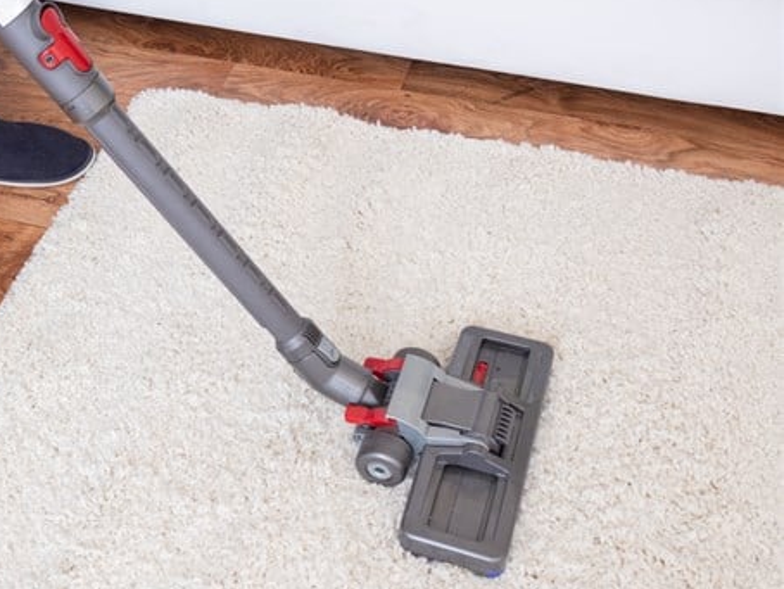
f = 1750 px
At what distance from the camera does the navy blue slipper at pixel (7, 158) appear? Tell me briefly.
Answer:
I'd estimate 7.4 ft.
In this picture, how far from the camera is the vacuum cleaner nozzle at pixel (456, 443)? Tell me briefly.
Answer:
It's about 6.0 ft away.
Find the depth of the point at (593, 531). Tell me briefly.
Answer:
Its depth is about 6.0 ft.
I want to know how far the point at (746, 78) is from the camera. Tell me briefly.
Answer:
The depth is 7.1 ft.
